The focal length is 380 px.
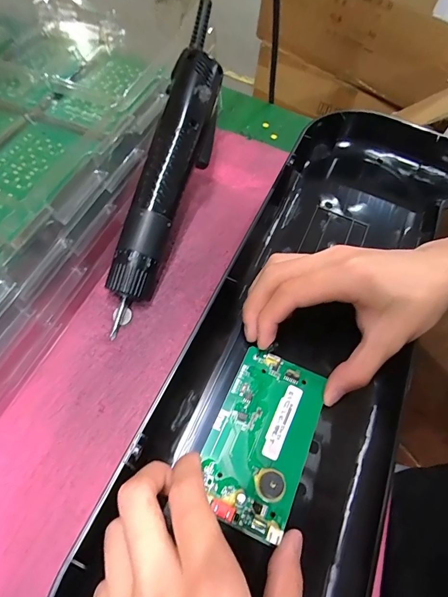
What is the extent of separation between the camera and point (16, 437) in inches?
9.17

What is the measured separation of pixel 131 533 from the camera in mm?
168

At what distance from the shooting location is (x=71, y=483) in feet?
0.73

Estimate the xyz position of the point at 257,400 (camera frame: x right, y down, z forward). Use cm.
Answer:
(2.2, 6.8, 24.9)

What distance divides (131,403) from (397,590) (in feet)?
1.07

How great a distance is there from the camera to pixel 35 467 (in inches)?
8.88

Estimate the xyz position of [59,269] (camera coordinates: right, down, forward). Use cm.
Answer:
(-11.4, -2.0, 26.6)

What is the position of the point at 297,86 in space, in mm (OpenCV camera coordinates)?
(193, -555, 999)

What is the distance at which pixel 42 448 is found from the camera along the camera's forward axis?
23.2cm

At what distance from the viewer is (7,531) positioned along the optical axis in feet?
0.68

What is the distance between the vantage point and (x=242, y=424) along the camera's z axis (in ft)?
0.79

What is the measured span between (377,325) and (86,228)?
0.695ft

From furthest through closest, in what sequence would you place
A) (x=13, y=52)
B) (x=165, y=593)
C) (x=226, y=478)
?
(x=13, y=52), (x=226, y=478), (x=165, y=593)

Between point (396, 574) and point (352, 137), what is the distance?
44.2cm

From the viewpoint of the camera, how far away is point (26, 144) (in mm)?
286

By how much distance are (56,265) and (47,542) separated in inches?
6.51

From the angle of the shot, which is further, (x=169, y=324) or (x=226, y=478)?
(x=169, y=324)

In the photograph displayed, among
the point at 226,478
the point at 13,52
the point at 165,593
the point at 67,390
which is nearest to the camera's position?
the point at 165,593

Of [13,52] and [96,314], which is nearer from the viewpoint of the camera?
[96,314]

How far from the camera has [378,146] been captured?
1.258ft

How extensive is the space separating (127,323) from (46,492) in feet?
0.38

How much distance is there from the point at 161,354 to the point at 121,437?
0.06 metres

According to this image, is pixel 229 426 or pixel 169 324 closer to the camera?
pixel 229 426
